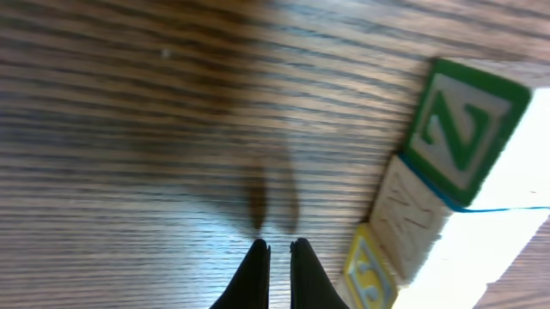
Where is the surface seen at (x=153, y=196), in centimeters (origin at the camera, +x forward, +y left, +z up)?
(8.5, 3.7, -1.2)

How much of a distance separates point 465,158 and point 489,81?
18 mm

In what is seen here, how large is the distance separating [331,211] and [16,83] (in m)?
0.10

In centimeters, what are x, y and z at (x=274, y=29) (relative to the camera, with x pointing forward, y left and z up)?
(6.6, 0.0, 3.0)

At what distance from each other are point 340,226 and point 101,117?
8.5 cm

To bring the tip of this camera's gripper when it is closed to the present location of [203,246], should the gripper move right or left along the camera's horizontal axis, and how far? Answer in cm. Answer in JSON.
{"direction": "left", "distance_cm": 2.5}

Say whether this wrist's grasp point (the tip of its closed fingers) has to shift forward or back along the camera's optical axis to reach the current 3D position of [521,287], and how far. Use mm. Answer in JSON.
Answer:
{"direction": "forward", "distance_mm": 64}

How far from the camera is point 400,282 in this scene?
8.4 centimetres

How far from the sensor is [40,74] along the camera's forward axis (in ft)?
0.20

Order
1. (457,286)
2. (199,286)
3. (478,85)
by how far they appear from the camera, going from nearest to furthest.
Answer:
(478,85)
(457,286)
(199,286)

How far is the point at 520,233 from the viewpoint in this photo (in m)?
0.07

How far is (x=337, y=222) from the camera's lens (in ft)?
0.34

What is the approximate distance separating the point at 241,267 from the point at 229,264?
3.8 cm

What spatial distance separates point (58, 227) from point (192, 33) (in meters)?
0.07

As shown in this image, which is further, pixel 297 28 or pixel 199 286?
pixel 199 286

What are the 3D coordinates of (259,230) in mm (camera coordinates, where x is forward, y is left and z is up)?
(100, 6, -27)

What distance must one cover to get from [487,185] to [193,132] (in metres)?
0.07

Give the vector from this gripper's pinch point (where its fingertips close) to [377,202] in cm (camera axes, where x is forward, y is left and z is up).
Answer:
(0.4, -3.7, 1.7)

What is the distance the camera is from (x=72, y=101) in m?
0.07

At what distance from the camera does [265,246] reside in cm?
8.6

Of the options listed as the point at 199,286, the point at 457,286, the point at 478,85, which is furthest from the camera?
the point at 199,286

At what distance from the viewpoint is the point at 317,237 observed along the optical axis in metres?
0.11

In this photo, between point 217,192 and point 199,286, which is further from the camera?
point 199,286

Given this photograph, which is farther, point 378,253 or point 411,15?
point 378,253

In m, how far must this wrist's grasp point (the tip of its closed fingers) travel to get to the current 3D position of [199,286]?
0.04

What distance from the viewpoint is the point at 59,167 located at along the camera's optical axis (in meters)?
0.07

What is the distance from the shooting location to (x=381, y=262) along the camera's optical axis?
9.3 cm
